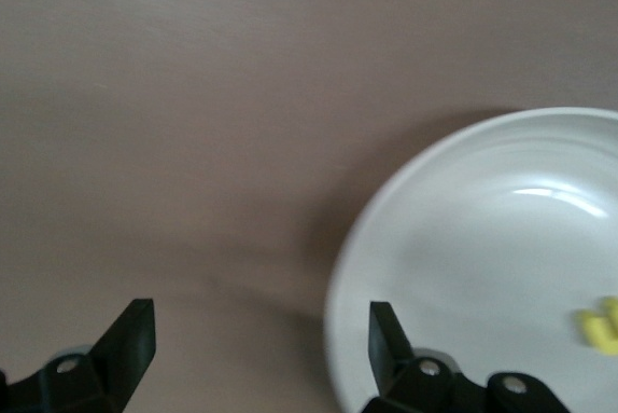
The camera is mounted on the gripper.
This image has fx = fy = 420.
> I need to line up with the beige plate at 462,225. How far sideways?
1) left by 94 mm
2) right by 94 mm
2) right by 94 mm
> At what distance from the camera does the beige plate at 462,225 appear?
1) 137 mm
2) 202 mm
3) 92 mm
2) 202 mm
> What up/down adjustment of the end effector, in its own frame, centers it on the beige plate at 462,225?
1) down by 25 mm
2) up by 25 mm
2) up by 25 mm
